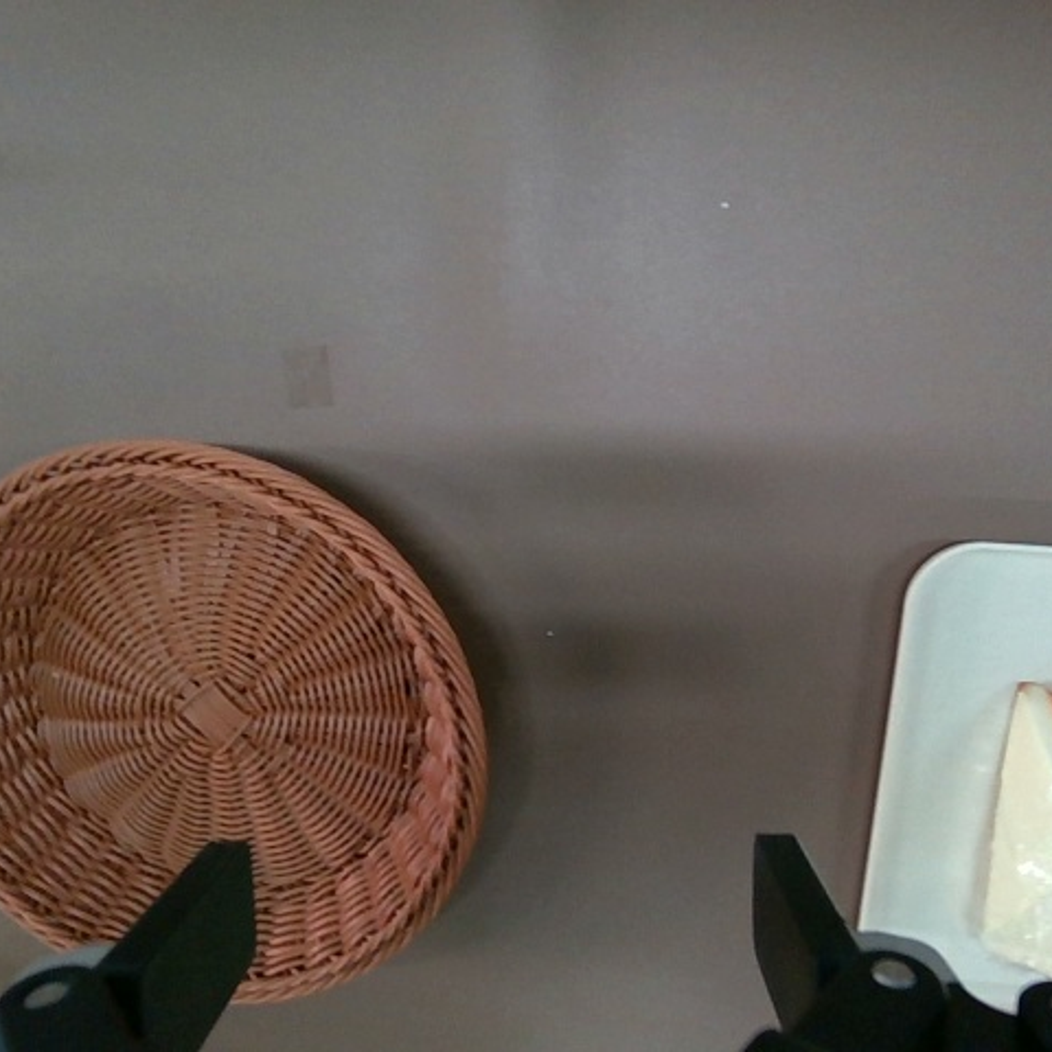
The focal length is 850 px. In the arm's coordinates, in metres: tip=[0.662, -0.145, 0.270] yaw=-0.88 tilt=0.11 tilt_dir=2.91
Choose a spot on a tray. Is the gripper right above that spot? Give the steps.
Tray: at (947, 724)
Going straight down, the gripper lands at: (581, 519)
Error right in the picture ≈ 0.185 m
Error up in the picture ≈ -0.102 m
Picture right, in the arm's axes = (cos(yaw), sin(yaw)) = (cos(-0.88), sin(-0.88)) = (0.637, -0.771)
Picture up, in the arm's axes = (-sin(yaw), cos(yaw)) = (0.771, 0.637)
Move = error right · picture right + error up · picture up = 0.185 · (0.637, -0.771) + (-0.102) · (0.771, 0.637) = (0.039, -0.208) m
New position = tip + move = (0.662, -0.145) + (0.039, -0.208) = (0.701, -0.353) m
Distance to move = √(0.039² + (-0.208)²) = 0.212 m
Lined up (within 0.02 m)? 0.212 ≥ 0.02, so no
